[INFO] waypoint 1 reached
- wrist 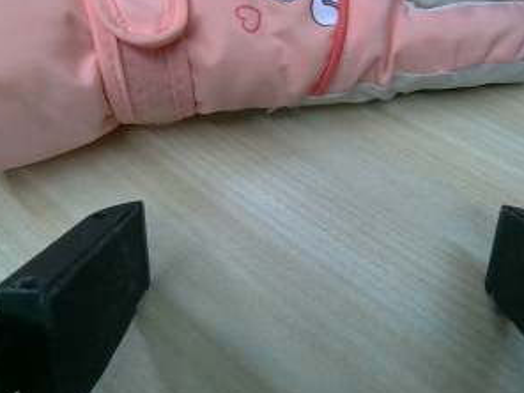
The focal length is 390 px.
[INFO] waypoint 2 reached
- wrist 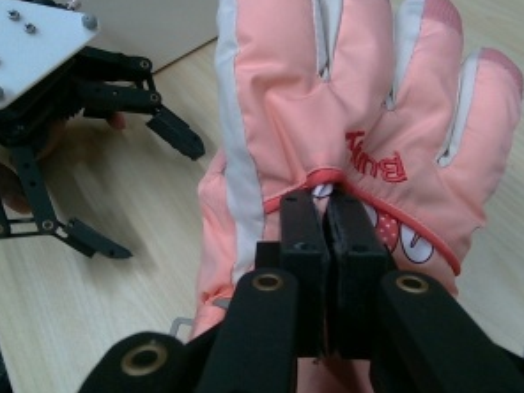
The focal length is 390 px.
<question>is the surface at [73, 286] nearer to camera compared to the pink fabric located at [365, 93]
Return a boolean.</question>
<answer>False</answer>
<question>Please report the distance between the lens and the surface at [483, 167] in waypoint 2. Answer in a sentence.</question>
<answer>Seen from the camera, the surface at [483, 167] in waypoint 2 lies at a depth of 0.105 m.</answer>
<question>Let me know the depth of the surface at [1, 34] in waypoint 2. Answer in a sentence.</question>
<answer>The surface at [1, 34] in waypoint 2 is at a depth of 0.173 m.</answer>
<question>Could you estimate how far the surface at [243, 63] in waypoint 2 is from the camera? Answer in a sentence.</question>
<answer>The camera sees the surface at [243, 63] in waypoint 2 at a depth of 0.108 m.</answer>
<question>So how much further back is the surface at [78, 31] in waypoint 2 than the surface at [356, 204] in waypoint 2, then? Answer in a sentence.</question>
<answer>The surface at [78, 31] in waypoint 2 sits deeper in the scene than the surface at [356, 204] in waypoint 2, by 0.095 m.</answer>
